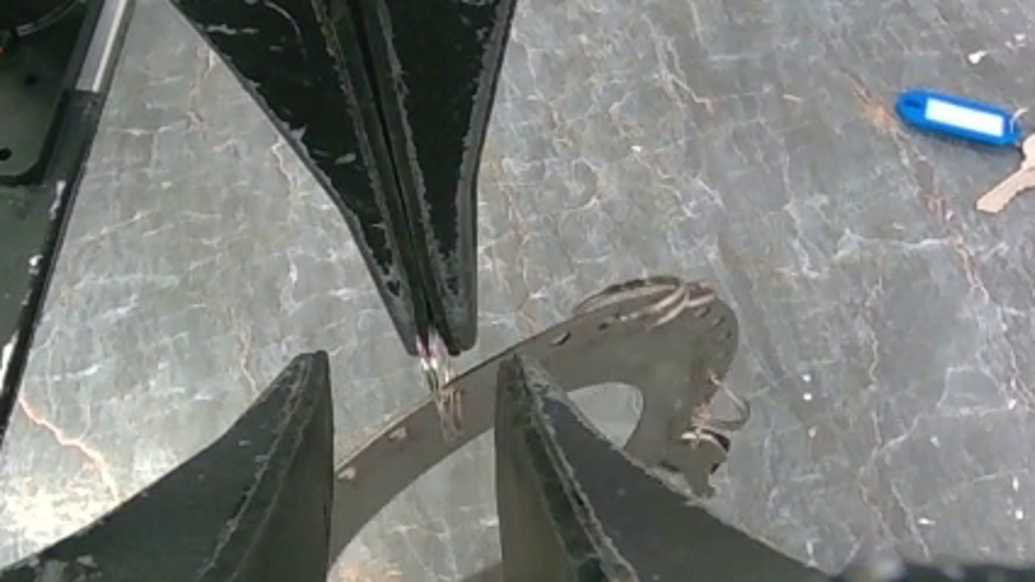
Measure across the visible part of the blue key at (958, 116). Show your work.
True span: about 4.9 cm
Edges: (897, 103), (1020, 131)
Apparent span = sqrt((1020 - 897)^2 + (131 - 103)^2) = 126 px
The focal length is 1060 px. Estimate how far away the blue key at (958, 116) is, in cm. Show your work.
Depth = focal length * true span / apparent span = 1060 * 4.9 / 126 = 41.2 cm
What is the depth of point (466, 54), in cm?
12.6
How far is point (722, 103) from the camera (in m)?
0.446
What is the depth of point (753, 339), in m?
0.391
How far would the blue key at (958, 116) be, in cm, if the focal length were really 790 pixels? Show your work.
Depth = focal length * true span / apparent span = 790 * 4.9 / 126 = 30.7 cm
